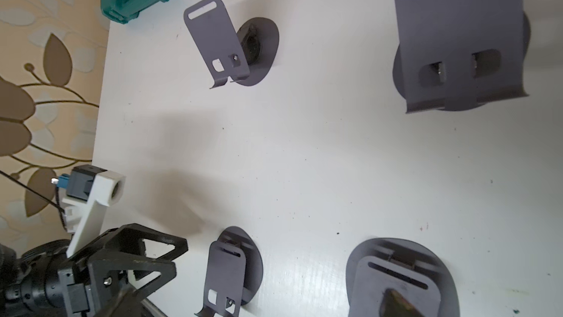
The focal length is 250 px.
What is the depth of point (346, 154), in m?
0.24
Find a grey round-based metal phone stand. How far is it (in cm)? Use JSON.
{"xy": [234, 269], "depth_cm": 29.6}
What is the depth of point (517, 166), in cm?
17.5
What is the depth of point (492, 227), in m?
0.18
